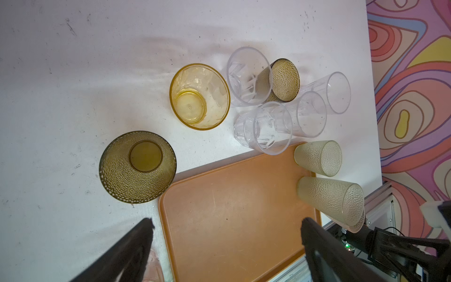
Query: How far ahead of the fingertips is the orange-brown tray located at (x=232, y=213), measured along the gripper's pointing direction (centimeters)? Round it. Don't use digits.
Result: seventeen centimetres
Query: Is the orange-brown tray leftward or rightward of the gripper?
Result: right
